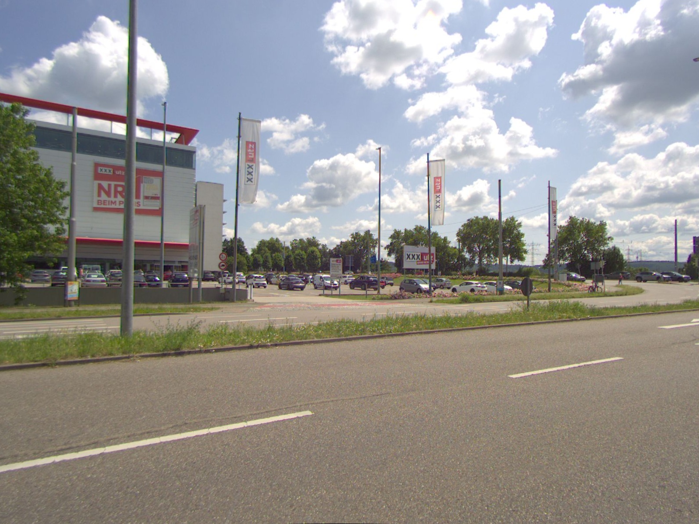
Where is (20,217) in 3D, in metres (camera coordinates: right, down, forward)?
(-15.55, -2.04, 20.03)

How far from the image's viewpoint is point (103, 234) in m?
73.8

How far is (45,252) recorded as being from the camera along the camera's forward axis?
2170 centimetres

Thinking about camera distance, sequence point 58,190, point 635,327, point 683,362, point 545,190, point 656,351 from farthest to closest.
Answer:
point 545,190 → point 58,190 → point 635,327 → point 656,351 → point 683,362

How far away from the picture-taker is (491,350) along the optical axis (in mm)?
7519

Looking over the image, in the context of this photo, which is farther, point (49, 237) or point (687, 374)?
point (49, 237)

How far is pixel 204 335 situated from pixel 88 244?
77.5m

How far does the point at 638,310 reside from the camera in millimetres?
14913

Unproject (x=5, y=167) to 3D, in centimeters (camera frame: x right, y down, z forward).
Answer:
(-1569, -416, 1928)

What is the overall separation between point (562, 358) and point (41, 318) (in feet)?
56.0

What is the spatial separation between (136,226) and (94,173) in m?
10.8

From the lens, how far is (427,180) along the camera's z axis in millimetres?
35174

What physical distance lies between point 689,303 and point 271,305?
18.8 meters

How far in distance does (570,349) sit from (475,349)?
5.72 ft

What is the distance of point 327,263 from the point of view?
117ft

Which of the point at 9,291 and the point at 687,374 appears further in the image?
the point at 9,291

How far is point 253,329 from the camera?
8999 mm

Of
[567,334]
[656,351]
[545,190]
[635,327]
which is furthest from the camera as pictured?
[545,190]

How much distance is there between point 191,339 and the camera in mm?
7475

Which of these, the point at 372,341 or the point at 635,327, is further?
the point at 635,327

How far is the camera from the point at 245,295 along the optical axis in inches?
1087

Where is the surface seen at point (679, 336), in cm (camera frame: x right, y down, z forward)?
(725, 158, 962)

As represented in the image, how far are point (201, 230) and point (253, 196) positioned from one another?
3.75 m
